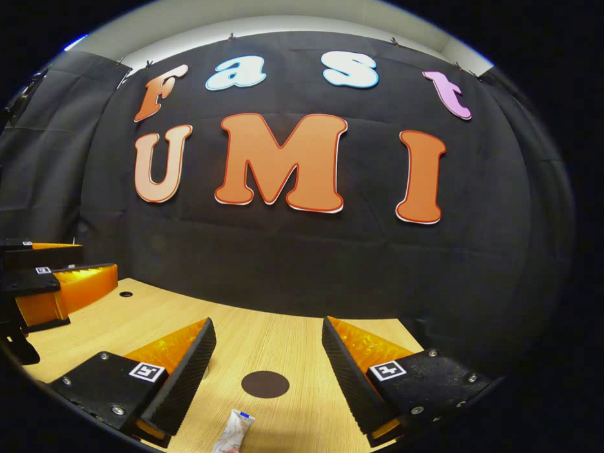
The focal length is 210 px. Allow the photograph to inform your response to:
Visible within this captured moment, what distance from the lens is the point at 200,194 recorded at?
51.1cm

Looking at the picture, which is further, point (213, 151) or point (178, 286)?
point (178, 286)

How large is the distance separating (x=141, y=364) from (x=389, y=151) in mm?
558

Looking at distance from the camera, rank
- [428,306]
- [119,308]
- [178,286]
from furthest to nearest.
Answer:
[178,286] > [428,306] > [119,308]

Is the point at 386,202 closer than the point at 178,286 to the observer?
Yes

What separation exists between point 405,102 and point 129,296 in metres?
1.05

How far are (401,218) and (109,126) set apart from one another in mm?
1104

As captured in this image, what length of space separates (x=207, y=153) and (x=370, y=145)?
16.92 inches

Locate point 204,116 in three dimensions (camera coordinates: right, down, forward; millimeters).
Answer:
(-276, -383, 485)

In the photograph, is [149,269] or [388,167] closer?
[388,167]

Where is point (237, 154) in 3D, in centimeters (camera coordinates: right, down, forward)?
(-15.9, -21.4, 48.1)

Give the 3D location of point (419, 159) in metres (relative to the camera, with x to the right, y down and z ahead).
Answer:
(0.306, -0.190, 0.436)

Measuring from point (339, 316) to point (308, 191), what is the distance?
39.4 centimetres

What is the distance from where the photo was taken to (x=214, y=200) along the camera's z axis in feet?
1.67

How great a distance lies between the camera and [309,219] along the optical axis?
48.5 cm

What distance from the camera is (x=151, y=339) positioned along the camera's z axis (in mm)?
274

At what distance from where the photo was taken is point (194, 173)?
505mm

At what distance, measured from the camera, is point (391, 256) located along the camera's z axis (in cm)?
47.5

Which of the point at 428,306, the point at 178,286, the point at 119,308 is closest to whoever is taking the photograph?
the point at 119,308

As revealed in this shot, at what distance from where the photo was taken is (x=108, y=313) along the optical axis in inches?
11.68

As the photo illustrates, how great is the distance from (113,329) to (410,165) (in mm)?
828

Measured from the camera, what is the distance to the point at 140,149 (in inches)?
20.28

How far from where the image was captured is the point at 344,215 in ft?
1.55
